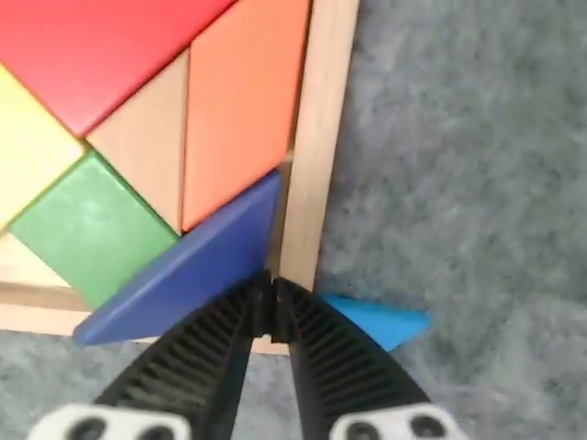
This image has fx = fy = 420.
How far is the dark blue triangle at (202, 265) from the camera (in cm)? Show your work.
Real size: about 5.7 cm
Endpoints: (91, 344), (271, 217)
Size in pixels = sqrt((271 - 91)^2 + (344 - 217)^2) = 220 px
Distance = focal length * real size / size in pixels = 420 * 5.7 / 220 = 10.9 cm
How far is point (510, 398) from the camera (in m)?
0.144
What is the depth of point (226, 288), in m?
0.115
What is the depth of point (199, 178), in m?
0.108
